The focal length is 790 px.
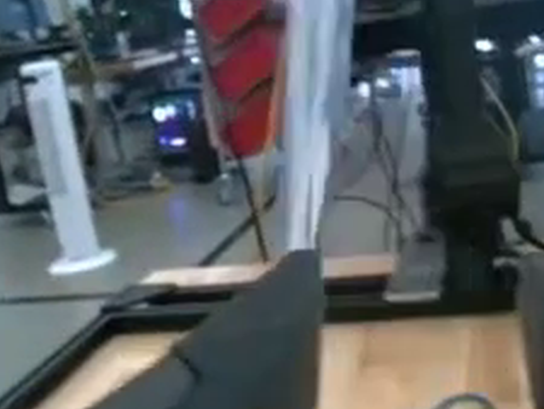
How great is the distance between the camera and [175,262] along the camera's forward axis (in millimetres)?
3525

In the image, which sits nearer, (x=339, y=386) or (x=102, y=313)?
(x=339, y=386)

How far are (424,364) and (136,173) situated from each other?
455.0cm

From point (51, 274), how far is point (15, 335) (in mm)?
666

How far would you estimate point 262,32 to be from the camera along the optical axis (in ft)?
12.836

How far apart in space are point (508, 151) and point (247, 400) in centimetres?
63.7

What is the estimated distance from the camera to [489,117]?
0.663 m

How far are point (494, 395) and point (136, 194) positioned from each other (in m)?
4.500

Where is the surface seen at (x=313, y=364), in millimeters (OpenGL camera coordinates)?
(5, -18, -92)

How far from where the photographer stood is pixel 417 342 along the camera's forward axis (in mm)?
676

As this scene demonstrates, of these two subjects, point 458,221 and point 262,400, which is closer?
point 262,400

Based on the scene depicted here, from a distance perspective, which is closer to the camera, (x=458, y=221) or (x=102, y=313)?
(x=458, y=221)

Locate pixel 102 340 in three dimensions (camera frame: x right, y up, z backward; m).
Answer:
(-0.163, -0.132, -0.804)

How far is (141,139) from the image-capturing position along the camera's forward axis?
206.00 inches

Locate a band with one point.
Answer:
[467, 398]

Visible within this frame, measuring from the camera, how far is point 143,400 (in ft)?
0.216

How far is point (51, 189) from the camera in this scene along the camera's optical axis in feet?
11.968

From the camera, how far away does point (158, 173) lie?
505.7 cm
